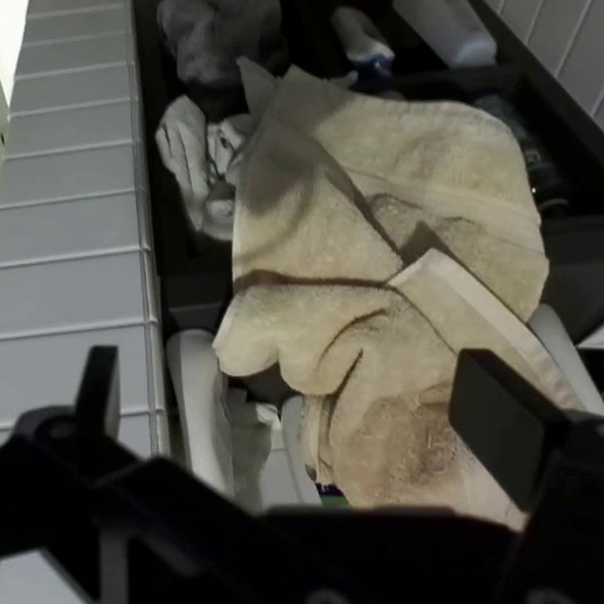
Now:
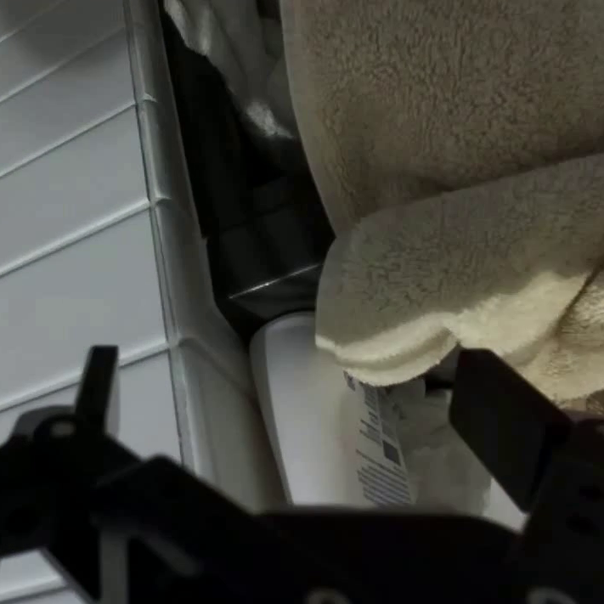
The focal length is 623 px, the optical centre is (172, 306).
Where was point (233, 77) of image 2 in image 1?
[185, 191]
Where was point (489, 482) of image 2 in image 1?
[271, 466]
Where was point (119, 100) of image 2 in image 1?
[123, 184]
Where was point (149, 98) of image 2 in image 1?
[144, 190]
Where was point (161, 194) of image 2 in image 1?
[147, 245]
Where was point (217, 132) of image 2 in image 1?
[173, 221]
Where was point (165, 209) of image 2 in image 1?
[147, 254]
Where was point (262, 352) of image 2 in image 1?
[177, 346]
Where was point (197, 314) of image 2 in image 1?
[155, 313]
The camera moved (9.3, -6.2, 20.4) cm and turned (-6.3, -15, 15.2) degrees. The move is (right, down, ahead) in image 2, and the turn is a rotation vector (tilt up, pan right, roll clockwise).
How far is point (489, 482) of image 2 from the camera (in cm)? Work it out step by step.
Same point in image 1: (271, 466)
Lens distortion: small
Corrected for the turn = (271, 466) rotated by (6.3, 15, -15.2) degrees = (477, 350)
Parallax in y = 350 - 482 = -132 px
Pixels from centre = 350 - 306 = 44 px
Depth = (focal length · move down - pixels from centre · move ahead) / parallax = (623 · (-6.2) - 44 · 20.4) / (-132) = (-3862.6 - 897.6) / (-132) = -4760.2 / (-132) = 36.1 cm
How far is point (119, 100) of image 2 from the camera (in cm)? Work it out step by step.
Same point in image 1: (123, 184)
Lens distortion: small
Corrected for the turn = (123, 184) rotated by (6.3, 15, -15.2) degrees = (246, 106)
Parallax in x = 246 - 119 = 127 px
Pixels from centre = 246 - 172 = 74 px
Depth = (focal length · move right - pixels from centre · move ahead) / parallax = (623 · 9.3 - 74 · 20.4) / 127 = (5793.9 - 1509.6) / 127 = 4284.3 / 127 = 33.7 cm
